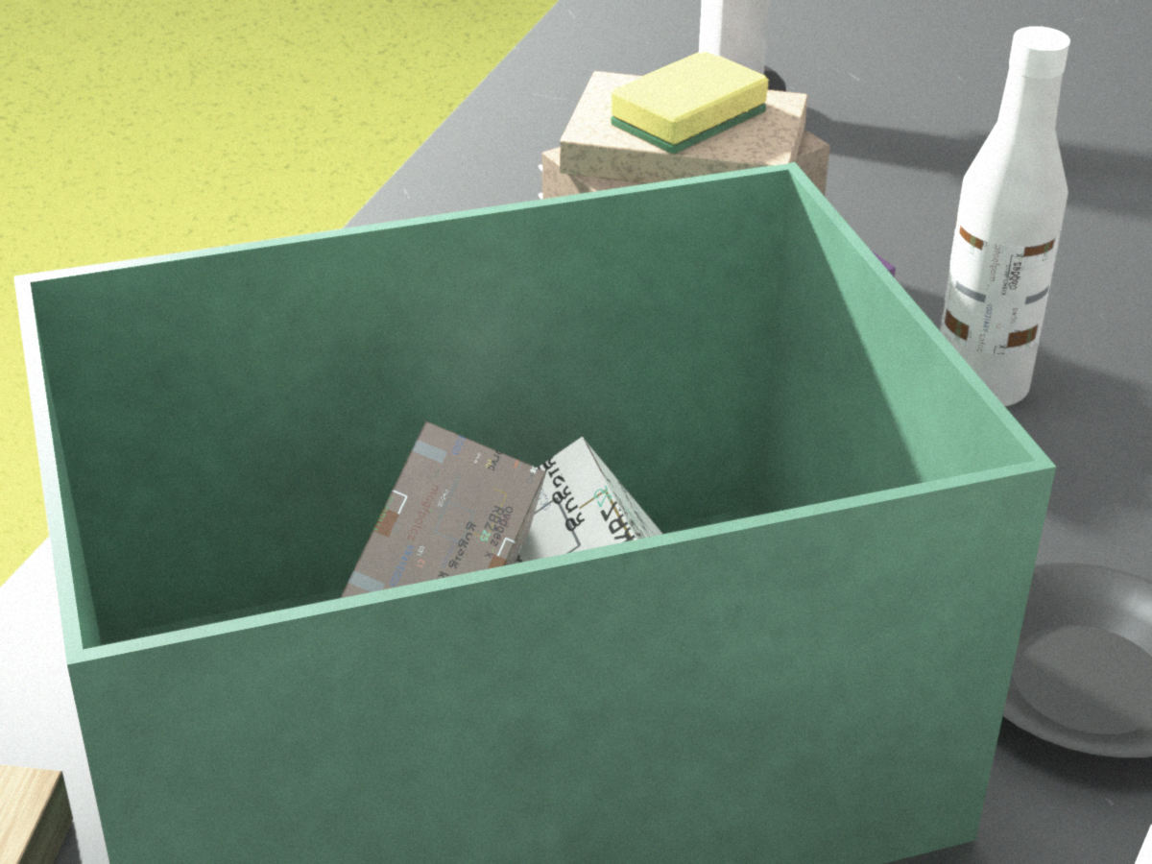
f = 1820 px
* **farther from viewpoint the plate at (1086, 660) vs the sponge at (688, 102):** sponge
* **3D distance between point (1113, 226) and point (302, 779) (centimetres):** 83.3
* **point (1113, 226) camera distance (centimetres):** 130.1
* **the plate at (1086, 660) to the bottle at (1011, 225) dist (centimetres):** 26.1
* **the bottle at (1011, 225) depth (from camera) (centimetres):** 104.4
* **nearer to lens (point (408, 510) / point (760, 471)):** point (408, 510)
